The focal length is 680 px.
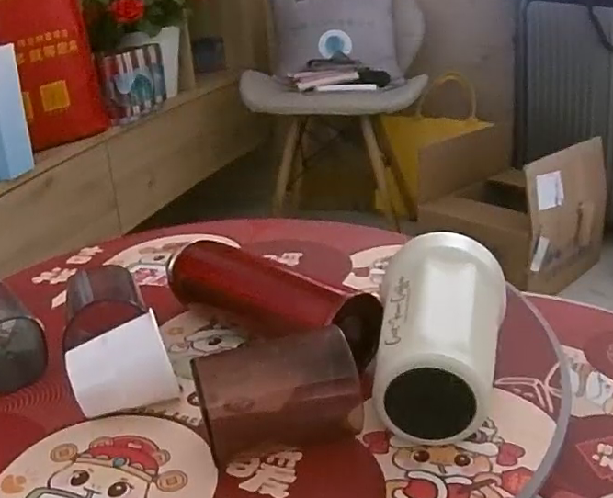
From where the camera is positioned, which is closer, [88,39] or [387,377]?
[387,377]

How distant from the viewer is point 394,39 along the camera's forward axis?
70.66 inches

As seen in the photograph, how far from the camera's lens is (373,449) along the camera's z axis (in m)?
0.39

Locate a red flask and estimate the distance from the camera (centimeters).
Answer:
(273, 296), 47.5 centimeters

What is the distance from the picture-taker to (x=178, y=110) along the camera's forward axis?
1625 millimetres

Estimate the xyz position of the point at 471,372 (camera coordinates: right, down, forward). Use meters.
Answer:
(0.089, 0.065, 0.357)

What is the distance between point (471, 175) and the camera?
65.22 inches

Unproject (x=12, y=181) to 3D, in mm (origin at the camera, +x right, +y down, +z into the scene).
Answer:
(-499, -135, 1103)

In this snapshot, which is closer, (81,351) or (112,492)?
(112,492)

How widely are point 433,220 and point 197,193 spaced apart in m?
0.72

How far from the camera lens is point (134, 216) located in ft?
4.85

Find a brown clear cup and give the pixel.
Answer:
(278,390)

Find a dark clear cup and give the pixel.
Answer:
(100,303)

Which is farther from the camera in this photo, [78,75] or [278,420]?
[78,75]

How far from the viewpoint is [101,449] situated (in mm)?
401

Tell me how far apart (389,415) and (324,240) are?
1.128 ft

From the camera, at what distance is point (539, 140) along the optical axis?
5.620ft

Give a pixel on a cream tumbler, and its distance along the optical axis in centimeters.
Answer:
(438, 345), 36.4 centimeters

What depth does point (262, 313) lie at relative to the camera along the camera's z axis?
0.48 m

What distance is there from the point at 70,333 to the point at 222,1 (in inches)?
69.60

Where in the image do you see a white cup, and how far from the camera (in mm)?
(123,367), 412 mm

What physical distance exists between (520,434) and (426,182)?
1.19m
